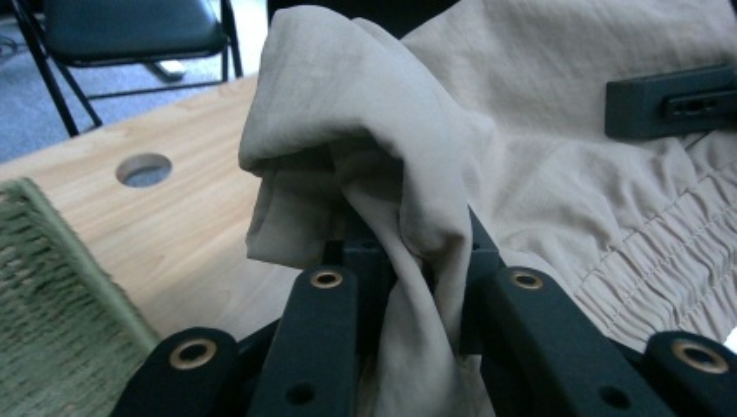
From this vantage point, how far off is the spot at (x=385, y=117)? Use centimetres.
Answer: 8.2 cm.
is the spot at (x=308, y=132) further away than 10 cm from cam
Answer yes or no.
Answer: No.
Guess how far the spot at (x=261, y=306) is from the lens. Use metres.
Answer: 0.295 m.
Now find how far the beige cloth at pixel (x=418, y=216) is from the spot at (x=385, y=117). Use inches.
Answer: 0.9 in.
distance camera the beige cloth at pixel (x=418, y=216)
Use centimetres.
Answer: 8.2 cm.
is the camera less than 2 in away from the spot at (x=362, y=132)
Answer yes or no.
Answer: No.
